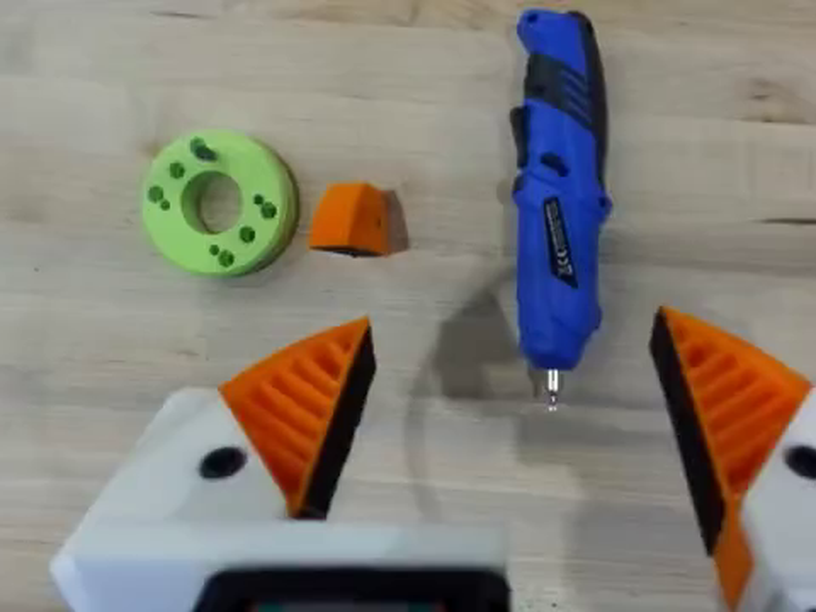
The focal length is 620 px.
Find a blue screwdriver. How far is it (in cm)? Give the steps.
Location: (560, 187)
Edge pixels: (516, 207), (611, 204)
Span in pixels = √((611 - 516)² + (207 - 204)²) = 95 px
Physical span ≈ 5.6 cm
Depth = focal length · physical span / span in pixels = 620 · 5.6 / 95 = 36.5 cm
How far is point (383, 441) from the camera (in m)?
0.389
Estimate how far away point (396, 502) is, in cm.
39.0
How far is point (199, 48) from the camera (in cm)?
39.0
